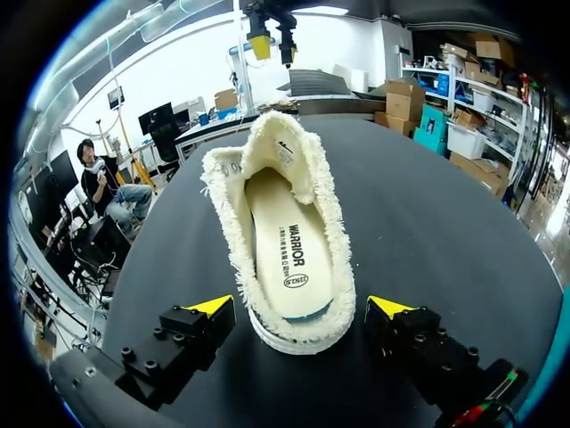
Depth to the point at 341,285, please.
0.089 m
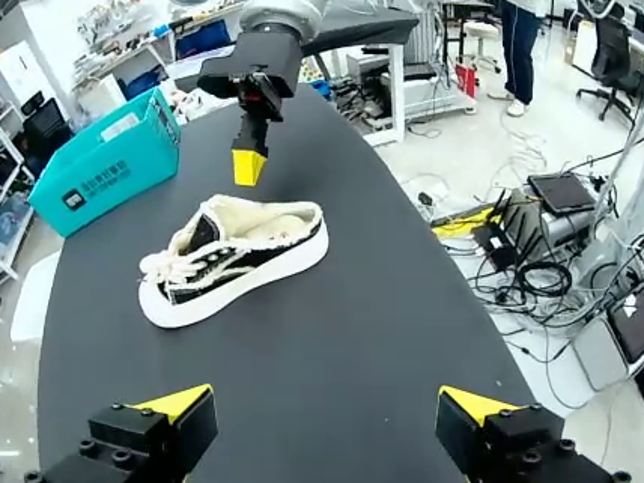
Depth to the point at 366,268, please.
0.377 m
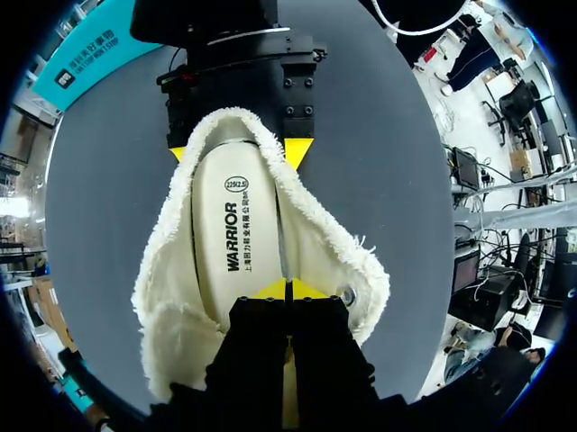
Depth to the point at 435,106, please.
0.182 m
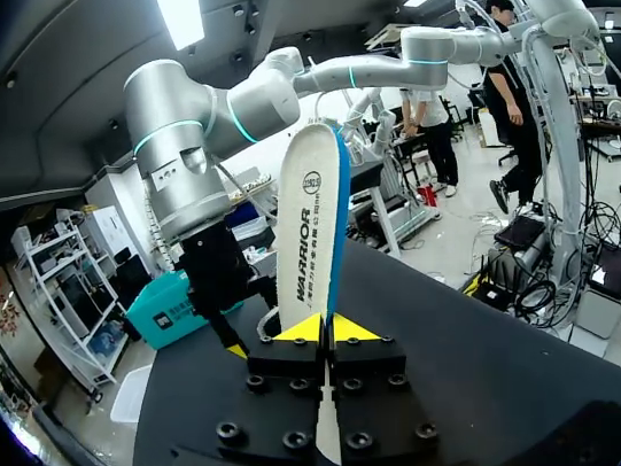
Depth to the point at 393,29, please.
3.081 m
